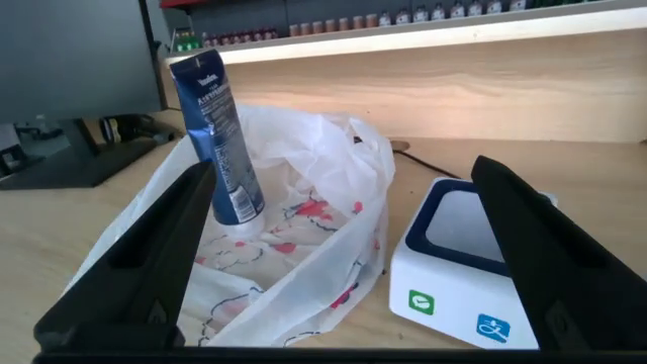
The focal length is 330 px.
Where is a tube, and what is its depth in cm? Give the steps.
Location: (218, 142)
Edge pixels: (192, 57), (243, 223)
Apparent size = sqrt((243 - 192)**2 + (223 - 57)**2) = 174 px
Actual size ~ 16.7 cm
Depth = focal length * actual size / apparent size = 330 * 16.7 / 174 = 31.7 cm
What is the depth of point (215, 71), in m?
0.324
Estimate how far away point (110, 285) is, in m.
0.070
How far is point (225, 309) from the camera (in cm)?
27.6
